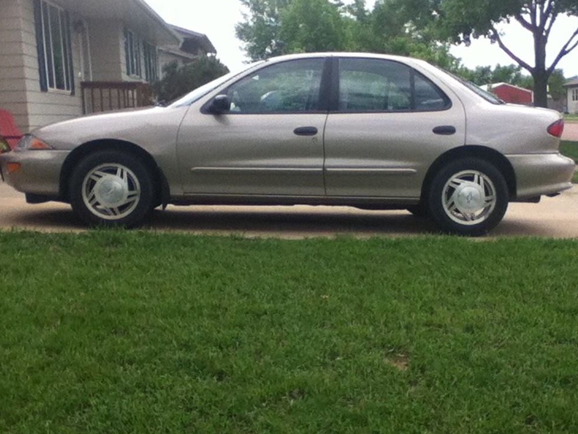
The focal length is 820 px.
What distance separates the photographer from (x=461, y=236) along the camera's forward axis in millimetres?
6650

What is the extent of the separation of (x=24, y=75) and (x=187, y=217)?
6560 millimetres

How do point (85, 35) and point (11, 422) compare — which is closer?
point (11, 422)

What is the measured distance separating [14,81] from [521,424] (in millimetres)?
11558

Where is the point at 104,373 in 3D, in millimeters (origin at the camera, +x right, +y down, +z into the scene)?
(-775, 657, 3455)

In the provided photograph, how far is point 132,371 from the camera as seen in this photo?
3.49 meters

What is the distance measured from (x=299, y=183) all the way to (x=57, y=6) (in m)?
10.2

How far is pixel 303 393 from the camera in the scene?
3.31m

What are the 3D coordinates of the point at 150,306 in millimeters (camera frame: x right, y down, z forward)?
(-712, 460, 4245)

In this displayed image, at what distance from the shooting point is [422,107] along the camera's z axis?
269 inches

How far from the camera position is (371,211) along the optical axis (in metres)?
8.43

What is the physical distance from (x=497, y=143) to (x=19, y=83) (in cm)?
876

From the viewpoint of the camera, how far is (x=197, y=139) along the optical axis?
672cm

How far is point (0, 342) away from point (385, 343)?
5.78 ft

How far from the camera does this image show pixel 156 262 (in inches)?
203

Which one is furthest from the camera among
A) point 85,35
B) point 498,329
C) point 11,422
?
point 85,35

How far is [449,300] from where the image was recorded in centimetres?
442

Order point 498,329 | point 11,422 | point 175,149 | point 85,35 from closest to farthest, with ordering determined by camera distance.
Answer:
point 11,422
point 498,329
point 175,149
point 85,35

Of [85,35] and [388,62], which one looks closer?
[388,62]

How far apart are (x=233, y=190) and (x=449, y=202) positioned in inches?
70.4

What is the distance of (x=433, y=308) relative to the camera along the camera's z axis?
14.0 feet

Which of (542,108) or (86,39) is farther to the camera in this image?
(86,39)

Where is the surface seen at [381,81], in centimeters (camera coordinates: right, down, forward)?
(78, -114, 695)
